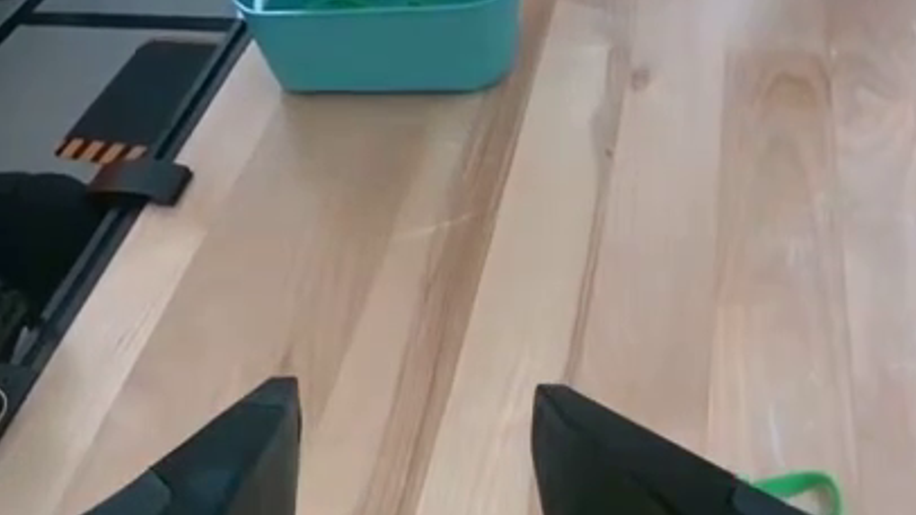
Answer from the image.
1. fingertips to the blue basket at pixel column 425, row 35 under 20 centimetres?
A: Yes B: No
B
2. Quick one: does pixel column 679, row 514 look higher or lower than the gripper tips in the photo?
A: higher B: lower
B
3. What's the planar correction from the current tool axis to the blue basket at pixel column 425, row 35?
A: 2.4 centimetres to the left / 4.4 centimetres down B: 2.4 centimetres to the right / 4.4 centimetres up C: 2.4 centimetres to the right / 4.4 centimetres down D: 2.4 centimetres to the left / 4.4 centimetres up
B
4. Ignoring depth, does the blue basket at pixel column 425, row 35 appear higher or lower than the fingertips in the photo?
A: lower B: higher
B
